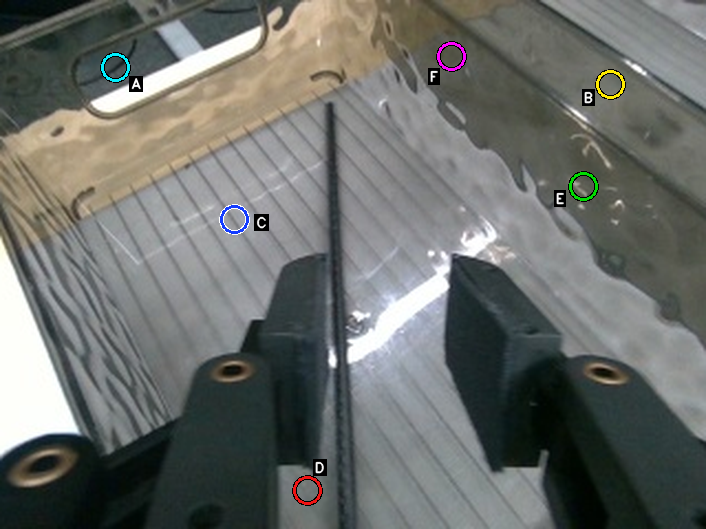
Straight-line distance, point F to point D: 16 centimetres.
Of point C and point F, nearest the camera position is point F.
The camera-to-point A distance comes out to 20 centimetres.
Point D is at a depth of 16 centimetres.
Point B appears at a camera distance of 16 centimetres.
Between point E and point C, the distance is 14 centimetres.
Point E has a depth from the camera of 16 centimetres.
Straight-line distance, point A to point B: 19 centimetres.
